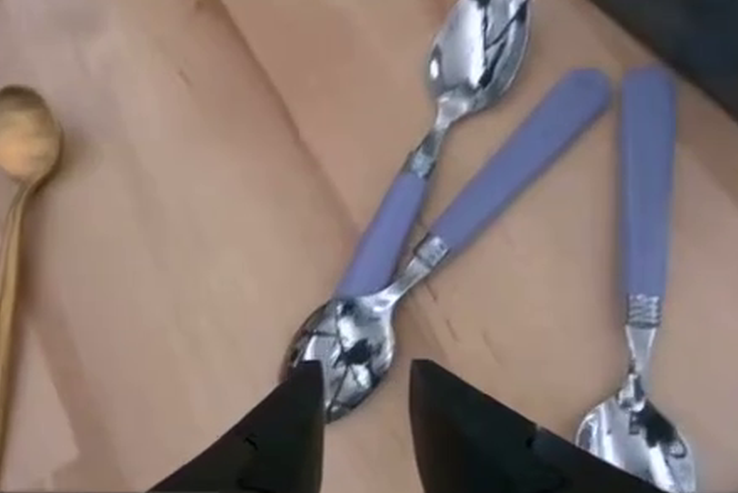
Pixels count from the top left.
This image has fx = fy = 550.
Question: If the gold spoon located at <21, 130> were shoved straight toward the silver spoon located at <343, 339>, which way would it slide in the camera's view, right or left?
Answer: right

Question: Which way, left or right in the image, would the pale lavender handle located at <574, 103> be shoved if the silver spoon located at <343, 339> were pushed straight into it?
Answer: right

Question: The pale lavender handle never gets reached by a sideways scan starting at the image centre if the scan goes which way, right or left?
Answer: left

